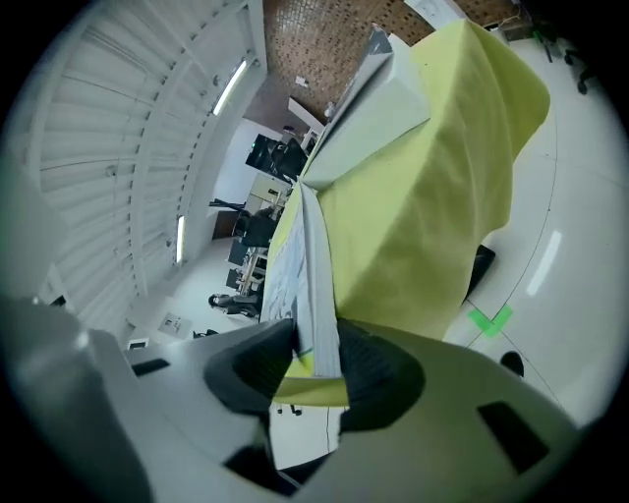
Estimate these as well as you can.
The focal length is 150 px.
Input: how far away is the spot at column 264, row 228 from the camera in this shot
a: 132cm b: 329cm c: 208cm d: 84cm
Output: c
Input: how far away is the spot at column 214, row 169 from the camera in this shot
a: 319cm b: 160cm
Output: a
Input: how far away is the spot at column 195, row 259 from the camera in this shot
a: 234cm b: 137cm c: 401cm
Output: c
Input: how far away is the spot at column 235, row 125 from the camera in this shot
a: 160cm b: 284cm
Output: b
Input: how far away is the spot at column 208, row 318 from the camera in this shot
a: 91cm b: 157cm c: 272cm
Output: c
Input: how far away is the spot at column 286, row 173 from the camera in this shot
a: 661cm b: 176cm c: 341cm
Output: b
